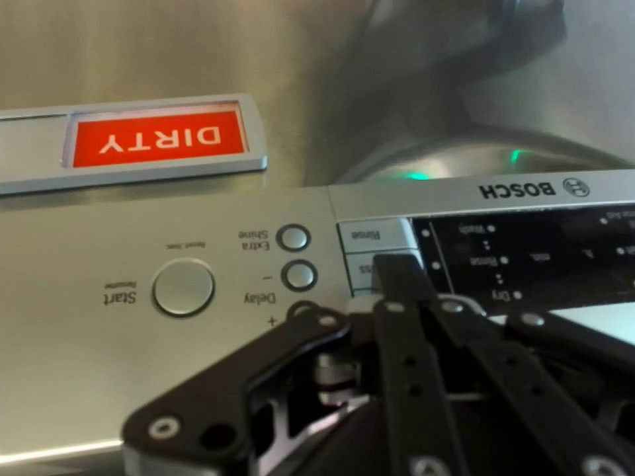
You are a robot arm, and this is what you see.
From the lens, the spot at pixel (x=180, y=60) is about 27.3cm away.
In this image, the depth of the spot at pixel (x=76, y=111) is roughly 22.1cm.
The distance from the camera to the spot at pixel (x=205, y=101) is 23.5cm.
